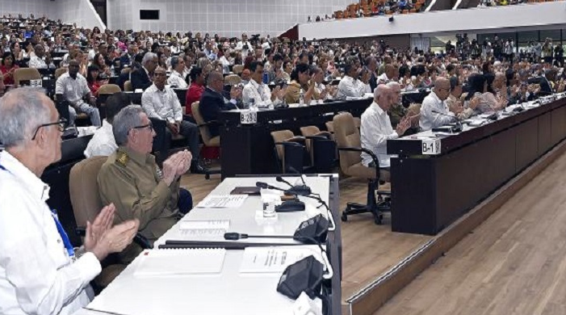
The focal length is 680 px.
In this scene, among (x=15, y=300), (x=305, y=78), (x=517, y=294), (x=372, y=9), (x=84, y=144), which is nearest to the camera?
(x=15, y=300)

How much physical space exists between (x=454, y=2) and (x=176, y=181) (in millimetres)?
23264

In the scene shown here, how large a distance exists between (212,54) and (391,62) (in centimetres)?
472

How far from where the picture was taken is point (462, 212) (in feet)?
19.4

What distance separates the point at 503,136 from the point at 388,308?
146 inches

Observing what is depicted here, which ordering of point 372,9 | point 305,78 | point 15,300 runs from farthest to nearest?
point 372,9 → point 305,78 → point 15,300

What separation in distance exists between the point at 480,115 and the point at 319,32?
18.2 meters

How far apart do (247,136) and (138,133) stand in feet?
12.1

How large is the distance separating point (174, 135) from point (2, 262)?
6365 millimetres

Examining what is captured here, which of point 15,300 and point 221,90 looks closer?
point 15,300

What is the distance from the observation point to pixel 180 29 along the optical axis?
2372cm

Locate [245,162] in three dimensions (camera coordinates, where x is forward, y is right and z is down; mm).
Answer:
(7173, -395, 56)

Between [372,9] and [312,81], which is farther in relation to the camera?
[372,9]

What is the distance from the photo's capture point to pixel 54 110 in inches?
88.2

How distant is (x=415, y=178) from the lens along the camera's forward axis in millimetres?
5398

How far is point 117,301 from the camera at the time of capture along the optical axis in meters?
2.01

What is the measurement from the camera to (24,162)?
2182mm

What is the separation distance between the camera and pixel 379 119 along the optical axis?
20.3ft

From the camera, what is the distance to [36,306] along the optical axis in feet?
6.55

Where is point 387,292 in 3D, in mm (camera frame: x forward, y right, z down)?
(4322, 664, 863)

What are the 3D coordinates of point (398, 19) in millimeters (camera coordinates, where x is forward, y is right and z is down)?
(23472, 3993, -4763)

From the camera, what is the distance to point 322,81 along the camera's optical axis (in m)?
11.5

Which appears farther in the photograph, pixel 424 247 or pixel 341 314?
pixel 424 247
